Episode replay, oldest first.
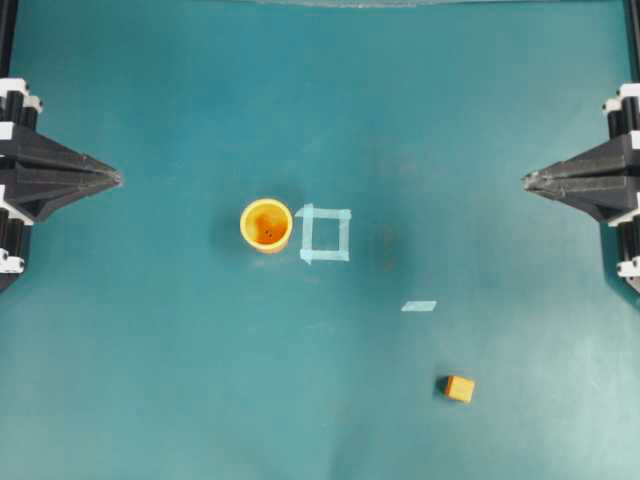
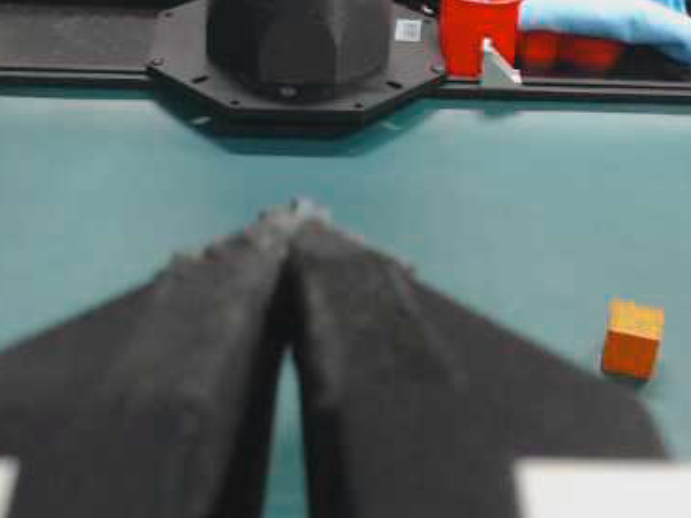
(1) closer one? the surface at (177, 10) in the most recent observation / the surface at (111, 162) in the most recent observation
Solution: the surface at (111, 162) in the most recent observation
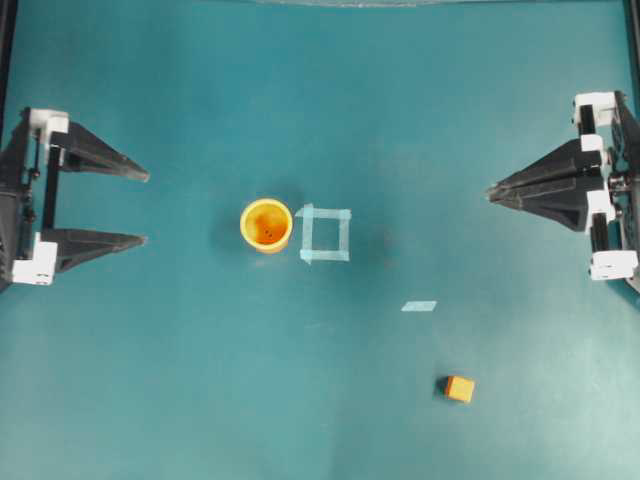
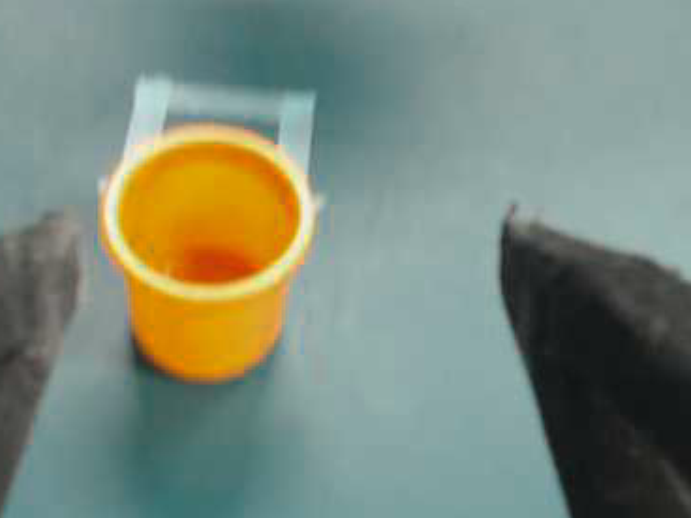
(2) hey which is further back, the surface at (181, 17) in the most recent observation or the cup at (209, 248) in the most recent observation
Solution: the surface at (181, 17) in the most recent observation
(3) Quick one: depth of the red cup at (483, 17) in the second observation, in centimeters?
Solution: about 81.4cm
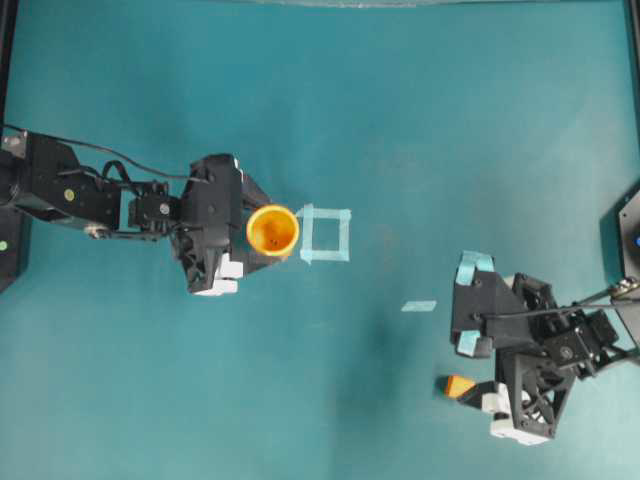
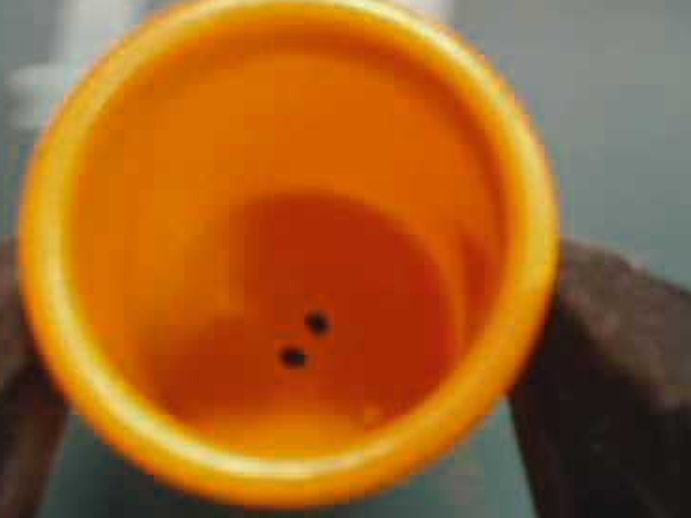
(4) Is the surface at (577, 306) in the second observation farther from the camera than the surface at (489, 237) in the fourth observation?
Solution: yes
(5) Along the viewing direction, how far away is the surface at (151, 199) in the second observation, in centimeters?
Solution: about 70.3cm
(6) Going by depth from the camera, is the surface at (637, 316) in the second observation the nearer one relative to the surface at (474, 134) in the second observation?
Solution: yes
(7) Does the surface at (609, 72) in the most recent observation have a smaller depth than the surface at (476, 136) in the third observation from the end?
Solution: yes
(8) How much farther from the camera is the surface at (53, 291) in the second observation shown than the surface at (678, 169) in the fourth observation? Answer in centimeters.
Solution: 18.8cm
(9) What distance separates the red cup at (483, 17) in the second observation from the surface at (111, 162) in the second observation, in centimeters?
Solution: about 27.3cm
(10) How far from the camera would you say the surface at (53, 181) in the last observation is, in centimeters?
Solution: about 12.0cm
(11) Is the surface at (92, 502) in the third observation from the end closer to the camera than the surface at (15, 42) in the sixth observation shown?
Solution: no
